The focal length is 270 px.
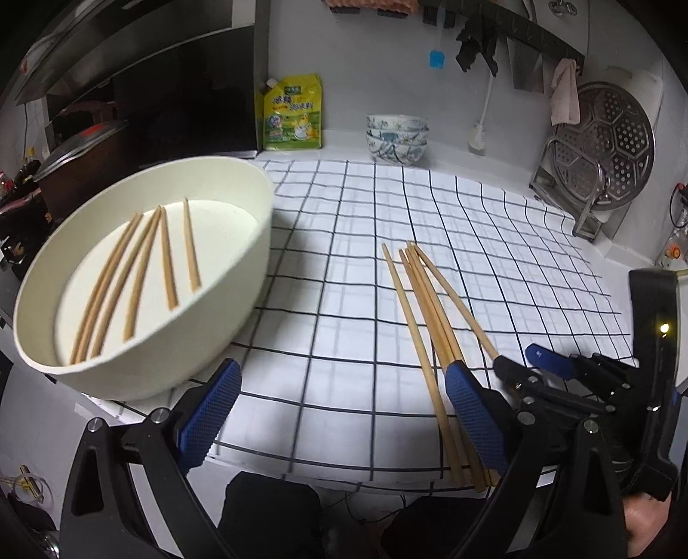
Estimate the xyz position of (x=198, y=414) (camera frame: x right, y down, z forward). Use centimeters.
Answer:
(-4.8, 4.1, 7.0)

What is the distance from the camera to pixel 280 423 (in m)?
0.15

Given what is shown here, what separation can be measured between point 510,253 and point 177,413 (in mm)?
378

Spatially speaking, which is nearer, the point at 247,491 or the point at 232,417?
the point at 232,417

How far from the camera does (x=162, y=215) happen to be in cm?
26.2

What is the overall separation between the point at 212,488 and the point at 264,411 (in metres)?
0.82

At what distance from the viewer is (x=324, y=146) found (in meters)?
0.53

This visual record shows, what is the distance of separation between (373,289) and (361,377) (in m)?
0.09

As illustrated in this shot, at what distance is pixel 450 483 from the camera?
0.410 feet

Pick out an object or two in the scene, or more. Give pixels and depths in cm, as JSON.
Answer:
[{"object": "cream basin", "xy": [241, 267], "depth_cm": 14.4}, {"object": "checked cloth", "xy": [495, 241], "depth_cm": 31.9}]

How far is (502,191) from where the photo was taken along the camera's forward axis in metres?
0.39

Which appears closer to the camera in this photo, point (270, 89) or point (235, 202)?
point (235, 202)

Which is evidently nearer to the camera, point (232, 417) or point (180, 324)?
point (180, 324)

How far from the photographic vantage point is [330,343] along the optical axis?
0.20 m

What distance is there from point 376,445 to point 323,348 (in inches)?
3.20

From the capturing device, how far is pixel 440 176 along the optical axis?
0.40 m

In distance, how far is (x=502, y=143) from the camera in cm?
47.7

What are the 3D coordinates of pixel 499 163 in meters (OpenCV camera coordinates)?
(0.383, -0.307, 0.511)
